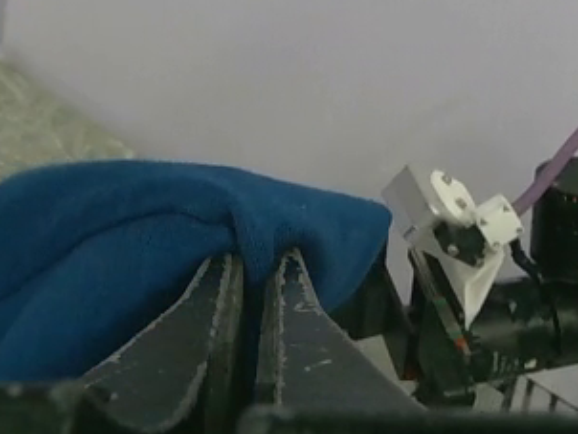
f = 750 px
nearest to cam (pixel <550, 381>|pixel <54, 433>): pixel <54, 433>
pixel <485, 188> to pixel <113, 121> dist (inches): 17.1
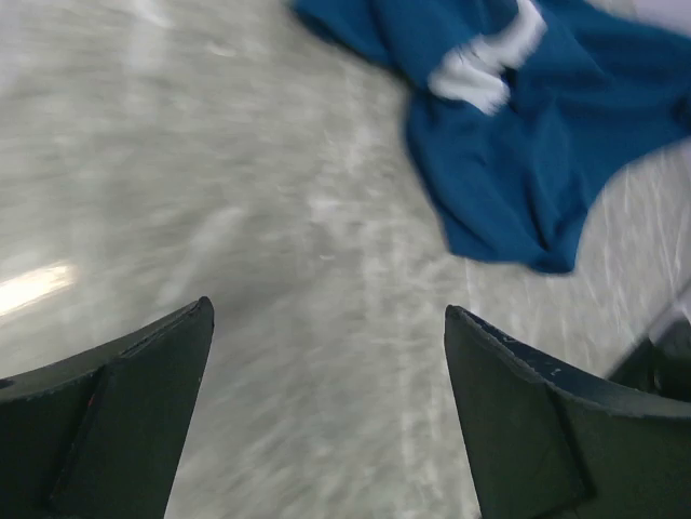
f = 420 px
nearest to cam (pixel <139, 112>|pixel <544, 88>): pixel <139, 112>
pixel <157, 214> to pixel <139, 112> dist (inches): 2.5
